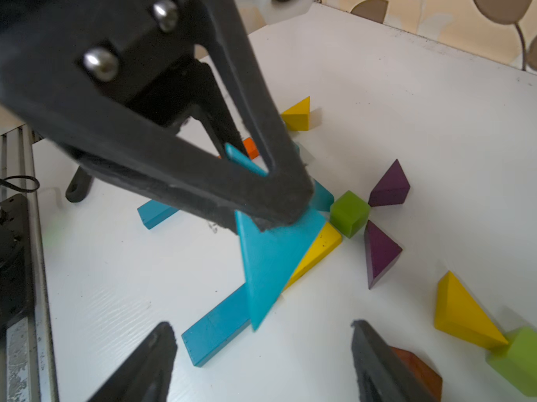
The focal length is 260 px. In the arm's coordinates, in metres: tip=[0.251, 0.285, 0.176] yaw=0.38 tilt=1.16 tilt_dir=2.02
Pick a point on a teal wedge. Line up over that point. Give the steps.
Teal wedge: at (275, 258)
Spot straight below the gripper: (260, 337)
Offset right in the image ≈ 0.009 m
Offset up in the image ≈ 0.017 m
Image right, in the arm's axes = (cos(yaw), sin(yaw)) = (cos(0.38), sin(0.38)) = (0.929, 0.371)
Image up, in the arm's axes = (-sin(yaw), cos(yaw)) = (-0.371, 0.929)
Move = offset right * image right + offset up * image up = 0.009 * (0.929, 0.371) + 0.017 * (-0.371, 0.929) = (0.002, 0.019) m
New position = tip + move = (0.251, 0.285) + (0.002, 0.019) = (0.253, 0.304) m
Length of the move = sqrt(0.002^2 + 0.019^2) = 0.019 m
Lined up before the move (within 0.02 m)? 0.019 < 0.02, so yes
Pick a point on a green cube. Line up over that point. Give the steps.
Green cube: at (349, 213)
Spot straight below the gripper: (260, 337)
Offset right in the image ≈ 0.073 m
Offset up in the image ≈ 0.135 m
Image right, in the arm's axes = (cos(yaw), sin(yaw)) = (cos(0.38), sin(0.38)) = (0.929, 0.371)
Image up, in the arm's axes = (-sin(yaw), cos(yaw)) = (-0.371, 0.929)
Move = offset right * image right + offset up * image up = 0.073 * (0.929, 0.371) + 0.135 * (-0.371, 0.929) = (0.018, 0.152) m
New position = tip + move = (0.251, 0.285) + (0.018, 0.152) = (0.269, 0.437) m
Length of the move = sqrt(0.018^2 + 0.152^2) = 0.153 m
Lined up before the move (within 0.02 m)? 0.153 >= 0.02, so no
